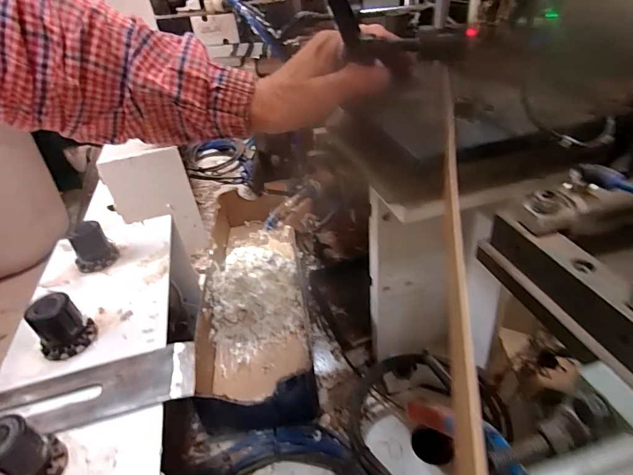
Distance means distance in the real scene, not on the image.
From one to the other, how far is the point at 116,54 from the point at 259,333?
1.092 feet

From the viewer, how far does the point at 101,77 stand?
0.299 meters

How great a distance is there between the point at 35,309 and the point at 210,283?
0.765 feet

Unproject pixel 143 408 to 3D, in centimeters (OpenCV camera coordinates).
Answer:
(-11.0, 10.9, 24.8)

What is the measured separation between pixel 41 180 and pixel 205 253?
1.432 m

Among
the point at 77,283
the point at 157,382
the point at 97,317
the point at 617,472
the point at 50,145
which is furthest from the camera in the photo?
the point at 50,145

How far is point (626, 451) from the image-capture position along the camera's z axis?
6.37 inches

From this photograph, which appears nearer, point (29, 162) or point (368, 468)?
point (368, 468)

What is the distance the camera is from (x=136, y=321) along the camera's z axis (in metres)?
0.310

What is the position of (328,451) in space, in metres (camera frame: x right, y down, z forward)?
(0.012, 0.212, 0.387)

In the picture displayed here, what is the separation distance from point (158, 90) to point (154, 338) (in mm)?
190

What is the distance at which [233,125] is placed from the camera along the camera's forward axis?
1.110 ft

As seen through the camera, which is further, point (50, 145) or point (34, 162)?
point (50, 145)

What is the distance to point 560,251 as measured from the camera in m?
0.220

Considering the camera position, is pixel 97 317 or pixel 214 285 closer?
pixel 97 317

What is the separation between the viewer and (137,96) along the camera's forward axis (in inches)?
11.88

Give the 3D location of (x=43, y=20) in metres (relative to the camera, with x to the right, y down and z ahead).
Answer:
(-0.190, -0.151, 0.271)

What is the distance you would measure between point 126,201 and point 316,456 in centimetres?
46.7

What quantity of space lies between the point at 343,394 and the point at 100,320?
0.899ft

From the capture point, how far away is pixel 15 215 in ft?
5.419

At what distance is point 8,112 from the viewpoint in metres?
0.289

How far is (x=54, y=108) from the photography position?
29.6cm

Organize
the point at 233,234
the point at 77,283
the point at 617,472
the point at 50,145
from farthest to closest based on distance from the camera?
1. the point at 50,145
2. the point at 233,234
3. the point at 77,283
4. the point at 617,472
